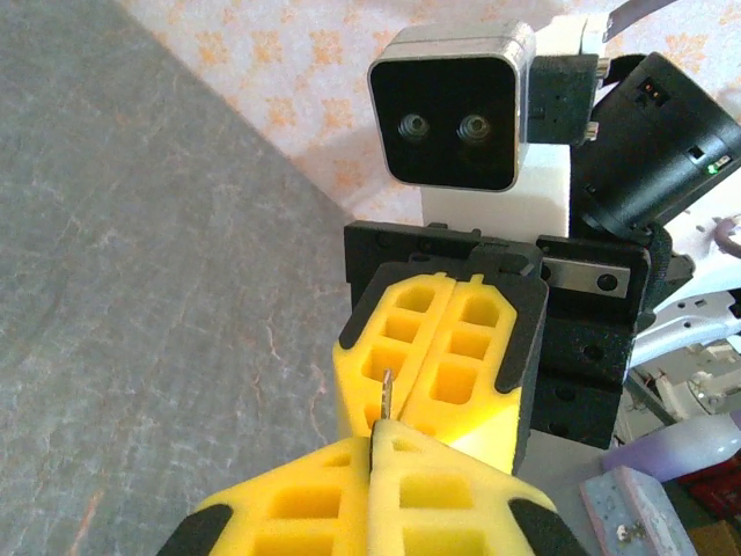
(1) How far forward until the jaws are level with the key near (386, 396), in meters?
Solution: The gripper's remaining advance to be level with the key near (386, 396) is 0.013 meters.
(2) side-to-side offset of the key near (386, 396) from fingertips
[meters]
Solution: The left/right gap between the gripper fingers and the key near (386, 396) measures 0.003 meters right.
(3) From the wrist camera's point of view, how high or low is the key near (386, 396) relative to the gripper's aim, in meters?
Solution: To line the gripper up with the key near (386, 396) in its own frame, it must move 0.003 meters up.
